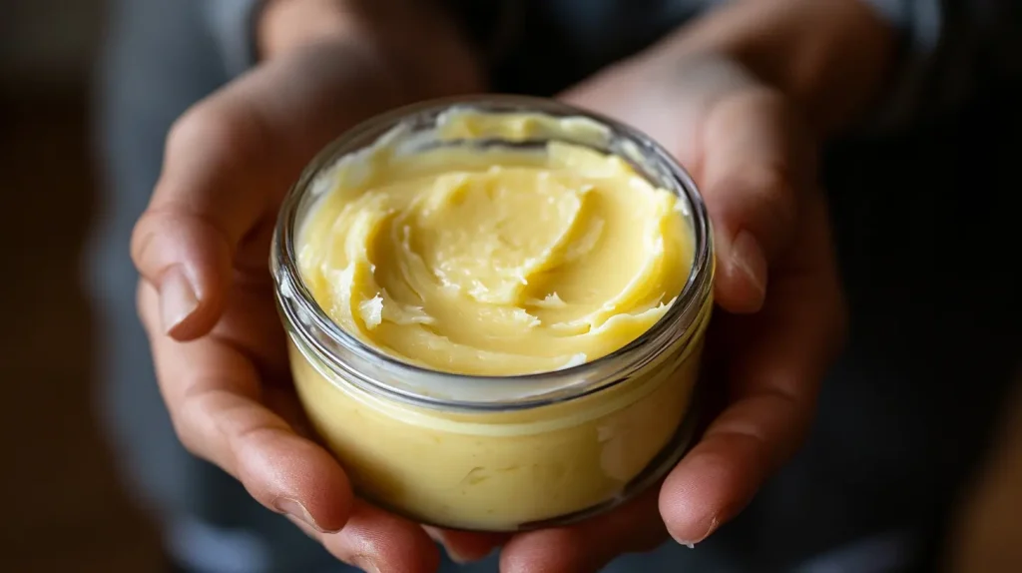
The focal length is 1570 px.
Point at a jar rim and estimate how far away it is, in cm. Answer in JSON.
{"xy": [552, 379], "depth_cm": 30.1}
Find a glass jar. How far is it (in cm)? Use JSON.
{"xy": [510, 414], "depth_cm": 30.5}
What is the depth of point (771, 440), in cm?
33.5
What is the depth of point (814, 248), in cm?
37.8
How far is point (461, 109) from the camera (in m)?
0.371
